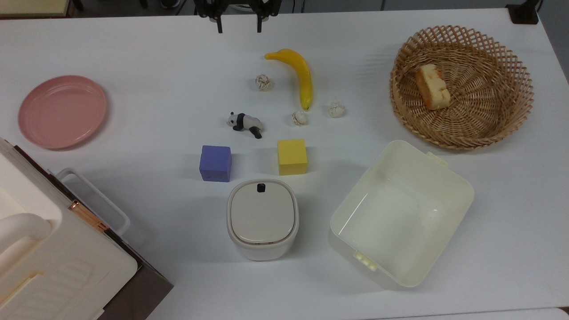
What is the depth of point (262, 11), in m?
0.64
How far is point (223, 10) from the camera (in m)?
0.63
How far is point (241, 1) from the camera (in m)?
0.62
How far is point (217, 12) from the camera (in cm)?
63.5
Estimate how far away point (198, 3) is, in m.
0.61
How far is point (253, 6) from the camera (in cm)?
62.2
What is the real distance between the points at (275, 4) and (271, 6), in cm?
0.7
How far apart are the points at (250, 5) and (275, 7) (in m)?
0.04
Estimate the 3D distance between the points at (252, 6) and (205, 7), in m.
0.07
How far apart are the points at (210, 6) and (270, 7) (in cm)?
9.7
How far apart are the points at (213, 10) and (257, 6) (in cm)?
7.2
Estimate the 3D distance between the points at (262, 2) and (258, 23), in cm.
3.6
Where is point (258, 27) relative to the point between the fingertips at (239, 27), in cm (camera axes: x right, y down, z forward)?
3.4, 0.4, -1.3
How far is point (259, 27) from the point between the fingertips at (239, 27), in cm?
3.8
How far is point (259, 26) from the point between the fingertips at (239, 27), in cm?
4.0
